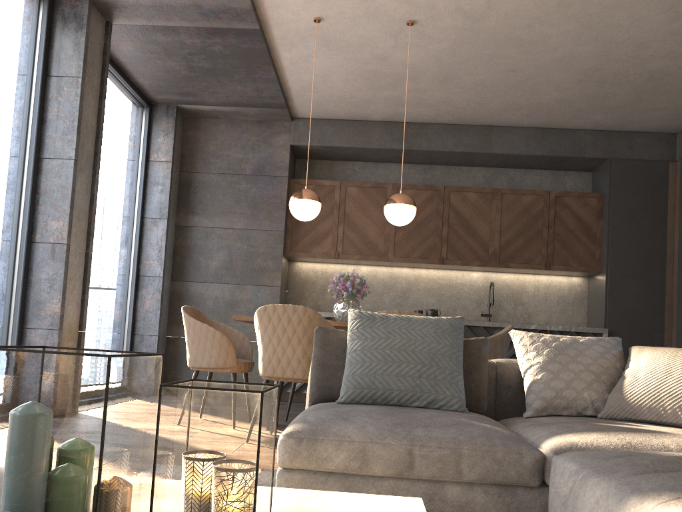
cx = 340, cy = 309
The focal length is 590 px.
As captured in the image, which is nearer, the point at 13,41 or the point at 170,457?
the point at 170,457

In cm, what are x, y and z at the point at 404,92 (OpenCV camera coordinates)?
(61, -207, 561)

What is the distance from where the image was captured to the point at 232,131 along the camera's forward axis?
6418 millimetres

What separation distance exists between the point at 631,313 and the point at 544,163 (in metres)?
1.86

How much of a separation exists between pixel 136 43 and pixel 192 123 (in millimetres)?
1571

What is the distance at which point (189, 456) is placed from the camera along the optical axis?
0.82 metres

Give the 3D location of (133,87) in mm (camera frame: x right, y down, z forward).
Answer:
(-1993, -2140, 5651)

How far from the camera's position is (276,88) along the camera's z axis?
5578 mm

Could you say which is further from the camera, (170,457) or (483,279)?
(483,279)

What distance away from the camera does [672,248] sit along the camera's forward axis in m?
6.09

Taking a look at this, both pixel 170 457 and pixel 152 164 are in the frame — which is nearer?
pixel 170 457

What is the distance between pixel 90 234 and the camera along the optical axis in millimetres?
4446

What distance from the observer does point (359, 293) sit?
432cm

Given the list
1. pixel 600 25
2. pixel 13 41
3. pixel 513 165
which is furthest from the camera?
pixel 513 165

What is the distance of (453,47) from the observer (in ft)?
15.5

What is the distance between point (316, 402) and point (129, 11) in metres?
3.51

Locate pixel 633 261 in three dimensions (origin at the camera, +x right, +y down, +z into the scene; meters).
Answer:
(3.03, -0.51, 6.10)

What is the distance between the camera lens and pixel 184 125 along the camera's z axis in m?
6.45

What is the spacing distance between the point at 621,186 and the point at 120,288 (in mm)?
5207

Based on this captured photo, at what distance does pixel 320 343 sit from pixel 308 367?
870 mm

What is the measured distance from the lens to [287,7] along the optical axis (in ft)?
14.1

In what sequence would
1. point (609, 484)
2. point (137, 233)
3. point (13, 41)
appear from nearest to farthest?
point (609, 484)
point (13, 41)
point (137, 233)

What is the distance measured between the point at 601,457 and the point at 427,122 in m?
5.29
